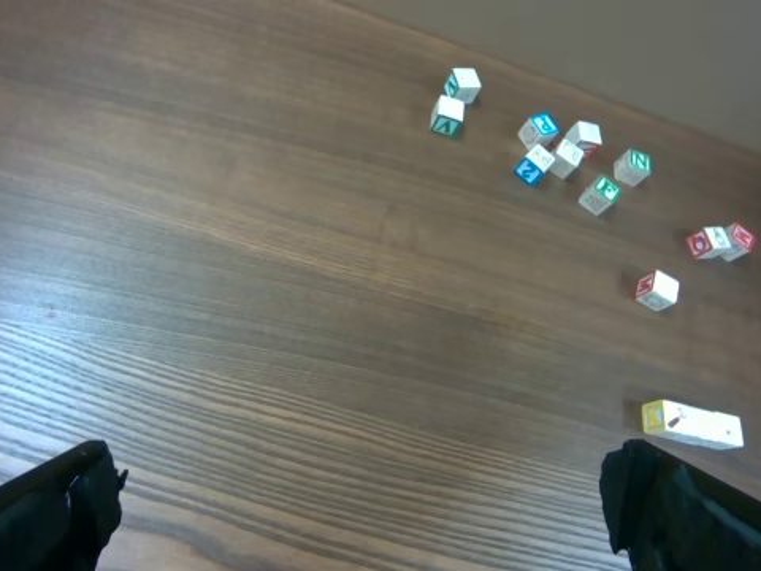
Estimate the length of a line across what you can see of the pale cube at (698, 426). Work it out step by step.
Real size ≈ 9.9 cm
Edges: (642, 414), (743, 436)
Apparent size = sqrt((743 - 642)^2 + (436 - 414)^2) = 103 px
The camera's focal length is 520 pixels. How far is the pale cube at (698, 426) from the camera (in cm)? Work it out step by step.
Distance from the camera = focal length * real size / apparent size = 520 * 9.9 / 103 = 50.0 cm
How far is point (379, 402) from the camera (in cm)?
46.0
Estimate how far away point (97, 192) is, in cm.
47.4
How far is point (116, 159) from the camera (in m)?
0.492
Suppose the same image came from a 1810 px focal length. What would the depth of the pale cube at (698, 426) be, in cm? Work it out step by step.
Distance from the camera = focal length * real size / apparent size = 1810 * 9.9 / 103 = 174.0 cm
